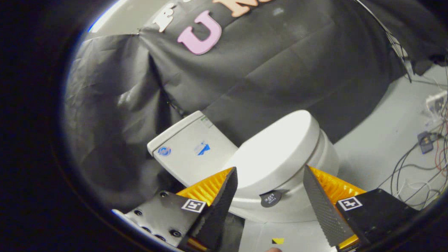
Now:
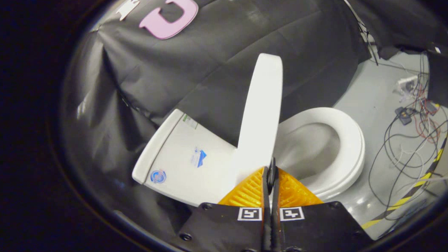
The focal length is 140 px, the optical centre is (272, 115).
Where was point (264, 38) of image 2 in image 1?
[278, 55]
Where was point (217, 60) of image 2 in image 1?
[239, 76]
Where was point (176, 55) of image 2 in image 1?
[207, 69]
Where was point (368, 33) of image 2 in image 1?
[401, 45]
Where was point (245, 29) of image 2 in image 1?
[262, 48]
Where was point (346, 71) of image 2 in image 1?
[371, 89]
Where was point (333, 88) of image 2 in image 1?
[356, 109]
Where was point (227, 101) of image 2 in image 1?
[246, 111]
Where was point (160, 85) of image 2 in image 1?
[194, 91]
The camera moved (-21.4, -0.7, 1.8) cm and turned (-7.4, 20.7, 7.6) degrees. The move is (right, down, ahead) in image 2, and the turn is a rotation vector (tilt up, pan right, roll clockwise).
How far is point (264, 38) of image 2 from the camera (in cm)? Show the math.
Match in image 1: (278, 55)
Lens distortion: too large to triangulate
Depth by eye ≈ 59.3 cm
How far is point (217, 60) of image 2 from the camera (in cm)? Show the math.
Match in image 1: (239, 76)
Lens distortion: too large to triangulate
Depth by eye ≈ 58.1 cm
